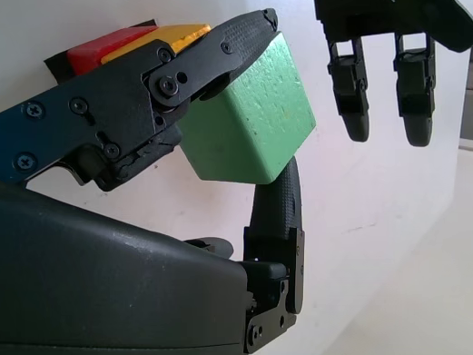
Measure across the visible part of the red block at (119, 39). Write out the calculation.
True span ~ 5.5 cm
Opposite edges: (71, 64), (147, 26)
Span in pixels = sqrt((147 - 71)**2 + (64 - 26)**2) = 85 px
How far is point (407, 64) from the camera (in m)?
0.272
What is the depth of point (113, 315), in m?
0.063
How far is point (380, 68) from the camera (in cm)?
48.8
